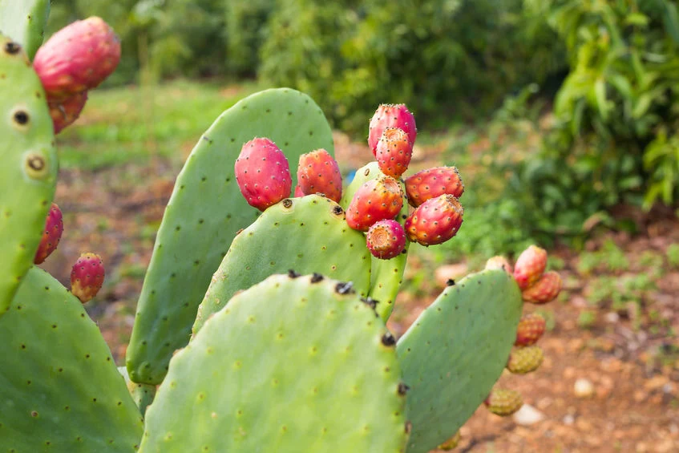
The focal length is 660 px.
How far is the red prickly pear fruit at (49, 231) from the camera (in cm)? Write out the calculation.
Endpoints: (56, 204), (38, 264)
Real size ≈ 7.0 cm
Size in pixels = √((56 - 38)² + (264 - 204)²) = 63 px
Depth = focal length · real size / size in pixels = 660 · 7.0 / 63 = 73.3 cm
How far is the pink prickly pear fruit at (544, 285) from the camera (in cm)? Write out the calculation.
Endpoints: (525, 301), (559, 274)
Real size ≈ 7.0 cm
Size in pixels = √((559 - 525)² + (301 - 274)²) = 43 px
Depth = focal length · real size / size in pixels = 660 · 7.0 / 43 = 107.4 cm
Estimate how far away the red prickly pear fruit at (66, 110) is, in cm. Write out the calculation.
Endpoints: (49, 108), (87, 97)
Real size ≈ 3.5 cm
Size in pixels = √((87 - 49)² + (108 - 97)²) = 40 px
Depth = focal length · real size / size in pixels = 660 · 3.5 / 40 = 57.8 cm
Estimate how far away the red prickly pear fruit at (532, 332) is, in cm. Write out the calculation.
Endpoints: (529, 313), (529, 346)
Real size ≈ 5.5 cm
Size in pixels = 346 - 313 = 33 px
Depth = focal length · real size / size in pixels = 660 · 5.5 / 33 = 110.0 cm
